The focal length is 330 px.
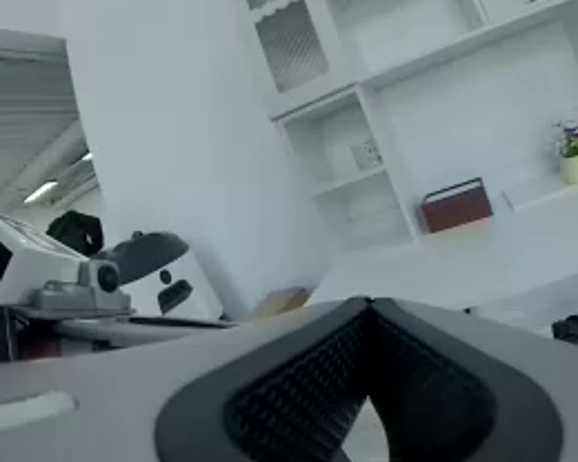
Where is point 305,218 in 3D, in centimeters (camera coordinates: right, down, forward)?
(6.4, -4.6, 134.8)

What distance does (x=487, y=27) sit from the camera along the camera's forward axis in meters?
0.646

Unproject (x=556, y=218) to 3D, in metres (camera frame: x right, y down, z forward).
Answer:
(0.612, 0.004, 0.630)

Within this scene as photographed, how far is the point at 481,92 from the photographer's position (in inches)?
35.18

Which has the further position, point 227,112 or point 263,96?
point 227,112

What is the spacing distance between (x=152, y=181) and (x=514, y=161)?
1.613 m

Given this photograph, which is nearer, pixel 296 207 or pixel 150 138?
pixel 296 207

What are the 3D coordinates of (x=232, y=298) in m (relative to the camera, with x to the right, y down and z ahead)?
(-0.267, 0.319, 1.657)

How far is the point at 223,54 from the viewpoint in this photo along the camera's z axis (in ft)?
4.243

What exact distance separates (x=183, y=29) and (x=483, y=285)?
1530mm

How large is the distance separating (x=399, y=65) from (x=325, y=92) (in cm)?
22.3

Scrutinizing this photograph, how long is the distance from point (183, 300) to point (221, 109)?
0.765m

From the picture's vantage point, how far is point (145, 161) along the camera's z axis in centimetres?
167.5

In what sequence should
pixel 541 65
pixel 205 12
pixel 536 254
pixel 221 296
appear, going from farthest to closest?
pixel 221 296
pixel 205 12
pixel 541 65
pixel 536 254

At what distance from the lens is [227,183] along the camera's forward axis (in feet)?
4.816

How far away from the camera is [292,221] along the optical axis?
1378mm

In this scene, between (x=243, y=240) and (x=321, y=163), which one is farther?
(x=243, y=240)

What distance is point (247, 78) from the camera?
127.5 centimetres

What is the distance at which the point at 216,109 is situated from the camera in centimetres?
138.6

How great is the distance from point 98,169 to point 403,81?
1.737 m

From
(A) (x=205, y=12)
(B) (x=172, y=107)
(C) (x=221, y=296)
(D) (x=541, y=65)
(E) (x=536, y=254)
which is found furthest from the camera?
(C) (x=221, y=296)

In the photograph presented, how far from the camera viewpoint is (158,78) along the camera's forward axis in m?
1.492

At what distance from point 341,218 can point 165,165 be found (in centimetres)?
93.1
